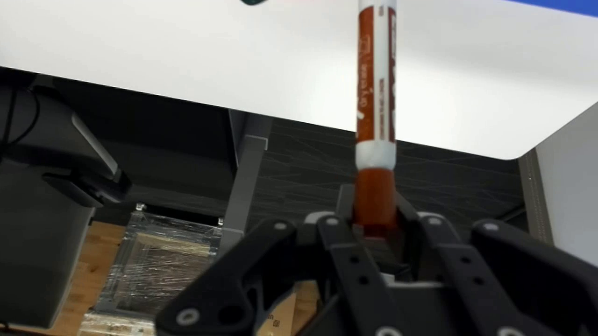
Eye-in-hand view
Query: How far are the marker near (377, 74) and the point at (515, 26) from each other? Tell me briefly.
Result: Best guess: 0.237 m.
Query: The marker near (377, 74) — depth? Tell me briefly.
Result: Close to 0.156 m.
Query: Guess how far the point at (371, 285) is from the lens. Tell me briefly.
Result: It's 0.087 m away.
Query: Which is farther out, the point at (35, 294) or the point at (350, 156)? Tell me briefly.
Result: I think the point at (350, 156).
